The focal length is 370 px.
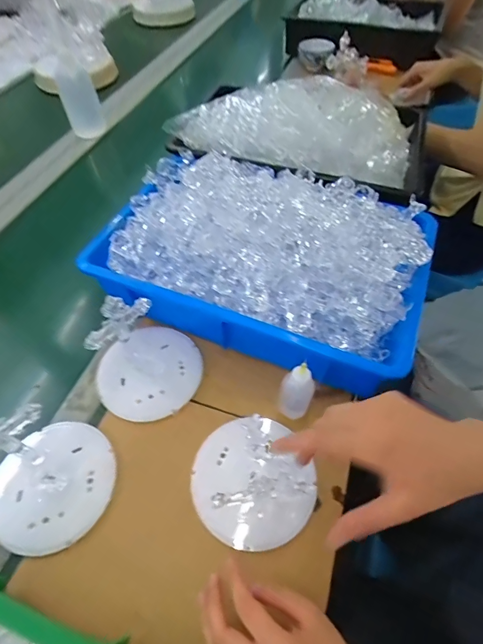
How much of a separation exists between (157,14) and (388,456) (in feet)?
5.74

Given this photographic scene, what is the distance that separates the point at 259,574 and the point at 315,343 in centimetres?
22.9

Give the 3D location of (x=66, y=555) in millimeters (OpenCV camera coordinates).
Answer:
(-168, 224, 355)

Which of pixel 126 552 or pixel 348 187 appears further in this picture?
pixel 348 187

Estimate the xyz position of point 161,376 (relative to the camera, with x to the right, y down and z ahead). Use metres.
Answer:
(-0.101, 0.069, 0.467)

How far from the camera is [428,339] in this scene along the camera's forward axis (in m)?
0.99

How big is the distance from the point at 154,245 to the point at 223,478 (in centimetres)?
29.9

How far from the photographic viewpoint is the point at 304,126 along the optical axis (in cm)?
54.5

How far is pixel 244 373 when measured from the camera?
48.8 cm

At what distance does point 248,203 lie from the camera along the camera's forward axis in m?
0.45

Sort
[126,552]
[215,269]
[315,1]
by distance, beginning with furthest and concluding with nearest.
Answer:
[315,1] > [215,269] > [126,552]

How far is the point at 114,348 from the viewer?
0.48m

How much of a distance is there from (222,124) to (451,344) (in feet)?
2.66

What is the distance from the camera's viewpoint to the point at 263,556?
0.36m

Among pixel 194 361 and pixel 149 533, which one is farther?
pixel 194 361

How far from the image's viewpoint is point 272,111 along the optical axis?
54.6cm

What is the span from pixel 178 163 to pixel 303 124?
0.20 metres

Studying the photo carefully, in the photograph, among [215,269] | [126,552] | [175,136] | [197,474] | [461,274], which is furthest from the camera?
[461,274]

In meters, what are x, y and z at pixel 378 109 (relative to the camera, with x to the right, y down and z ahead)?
(0.208, -0.321, 0.558)

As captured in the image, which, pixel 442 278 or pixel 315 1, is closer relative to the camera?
pixel 442 278

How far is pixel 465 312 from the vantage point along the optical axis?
3.111 ft

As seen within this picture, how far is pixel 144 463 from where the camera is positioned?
1.348 feet

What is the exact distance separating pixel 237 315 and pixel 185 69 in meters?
1.67
